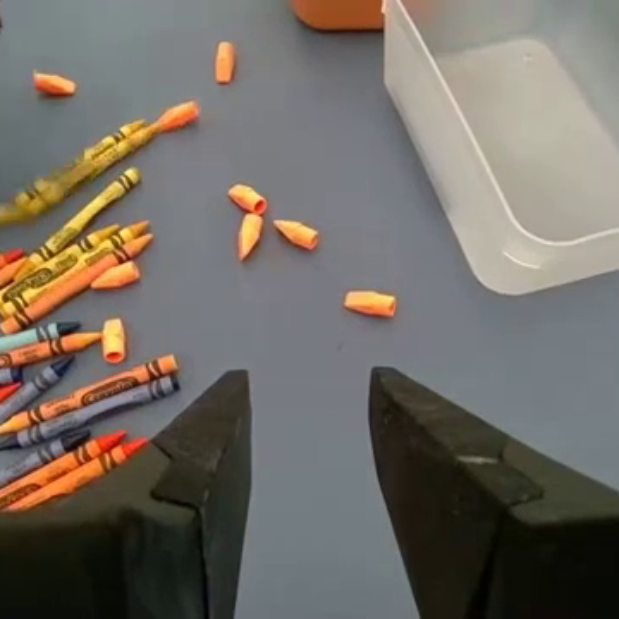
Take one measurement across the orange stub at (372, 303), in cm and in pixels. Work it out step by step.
True size ~ 2.4 cm
Edge pixels: (346, 298), (395, 308)
Size in pixels = sqrt((395 - 346)**2 + (308 - 298)**2) = 50 px
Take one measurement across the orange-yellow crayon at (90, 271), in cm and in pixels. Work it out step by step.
True size ~ 9.1 cm
Edge pixels: (2, 327), (150, 234)
Size in pixels = sqrt((150 - 2)**2 + (327 - 234)**2) = 175 px
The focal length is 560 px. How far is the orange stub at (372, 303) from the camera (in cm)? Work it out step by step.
Depth = focal length * true size / size in pixels = 560 * 2.4 / 50 = 26.9 cm
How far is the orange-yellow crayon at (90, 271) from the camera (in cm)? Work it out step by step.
Depth = focal length * true size / size in pixels = 560 * 9.1 / 175 = 29.1 cm
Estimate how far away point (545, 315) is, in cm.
27.7
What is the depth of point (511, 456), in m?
0.069
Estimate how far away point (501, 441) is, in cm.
7.3
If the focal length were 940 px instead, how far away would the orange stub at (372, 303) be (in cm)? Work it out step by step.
Depth = focal length * true size / size in pixels = 940 * 2.4 / 50 = 45.1 cm
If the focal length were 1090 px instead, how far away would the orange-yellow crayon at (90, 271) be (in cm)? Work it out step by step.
Depth = focal length * true size / size in pixels = 1090 * 9.1 / 175 = 56.7 cm
